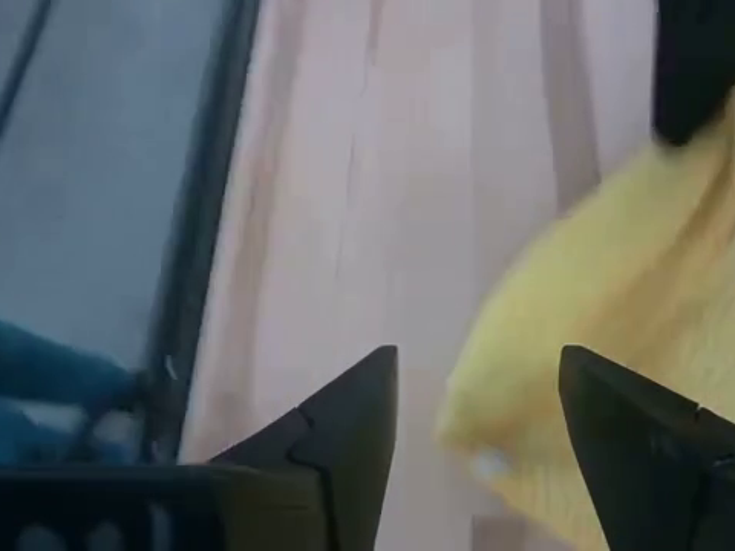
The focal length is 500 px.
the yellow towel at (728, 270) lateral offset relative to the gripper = right 8 cm
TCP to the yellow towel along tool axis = 5 cm
